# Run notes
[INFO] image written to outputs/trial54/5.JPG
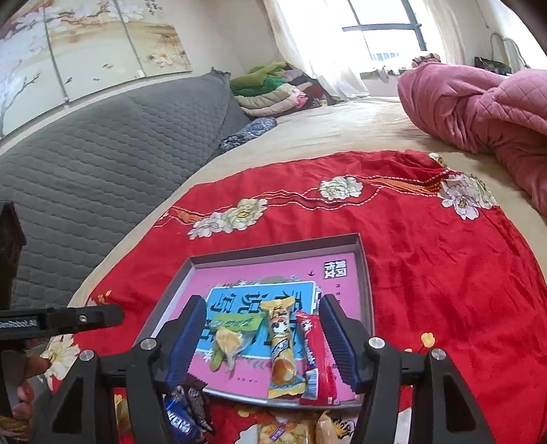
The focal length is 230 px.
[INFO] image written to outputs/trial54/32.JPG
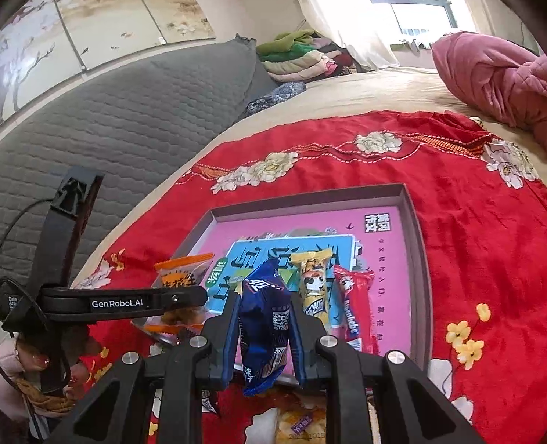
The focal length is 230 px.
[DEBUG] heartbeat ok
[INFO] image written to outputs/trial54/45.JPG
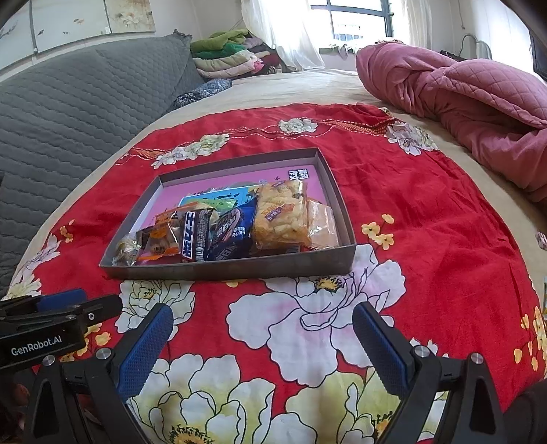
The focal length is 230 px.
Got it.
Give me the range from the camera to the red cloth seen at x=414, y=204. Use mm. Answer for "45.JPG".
269 millimetres

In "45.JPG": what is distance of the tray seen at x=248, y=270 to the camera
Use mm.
207 millimetres

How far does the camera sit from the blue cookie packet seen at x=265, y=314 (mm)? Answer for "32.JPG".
97 millimetres

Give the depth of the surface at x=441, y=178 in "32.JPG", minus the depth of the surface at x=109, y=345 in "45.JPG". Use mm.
81 millimetres

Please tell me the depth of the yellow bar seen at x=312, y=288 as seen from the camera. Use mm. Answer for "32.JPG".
171 millimetres

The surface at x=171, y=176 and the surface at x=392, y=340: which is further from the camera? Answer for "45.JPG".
the surface at x=171, y=176

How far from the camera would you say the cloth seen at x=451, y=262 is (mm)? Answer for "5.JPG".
224 millimetres

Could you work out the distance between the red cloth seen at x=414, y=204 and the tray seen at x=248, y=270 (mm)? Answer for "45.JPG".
239 millimetres

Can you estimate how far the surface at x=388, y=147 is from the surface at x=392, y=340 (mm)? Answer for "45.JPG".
420 millimetres

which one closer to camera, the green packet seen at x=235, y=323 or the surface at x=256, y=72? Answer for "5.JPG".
the green packet seen at x=235, y=323

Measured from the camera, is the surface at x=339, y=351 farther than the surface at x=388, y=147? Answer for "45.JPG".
no

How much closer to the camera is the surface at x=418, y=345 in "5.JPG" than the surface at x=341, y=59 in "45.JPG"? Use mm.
1976 millimetres

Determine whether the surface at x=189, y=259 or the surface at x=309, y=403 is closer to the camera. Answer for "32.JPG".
the surface at x=309, y=403

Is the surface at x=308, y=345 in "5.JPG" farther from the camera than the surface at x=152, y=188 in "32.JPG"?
no

